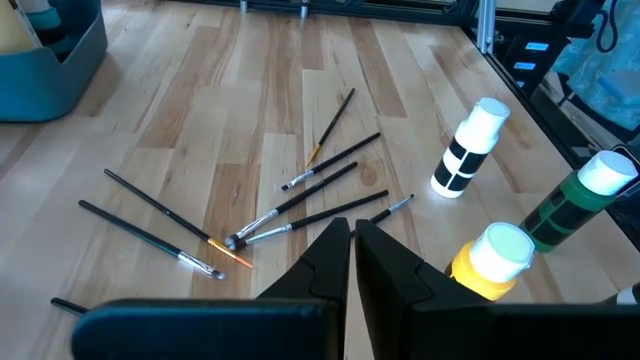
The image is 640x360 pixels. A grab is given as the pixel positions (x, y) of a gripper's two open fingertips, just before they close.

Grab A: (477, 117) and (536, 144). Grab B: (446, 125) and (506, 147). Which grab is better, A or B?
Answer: B

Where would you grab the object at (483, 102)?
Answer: [[446, 123], [506, 151]]

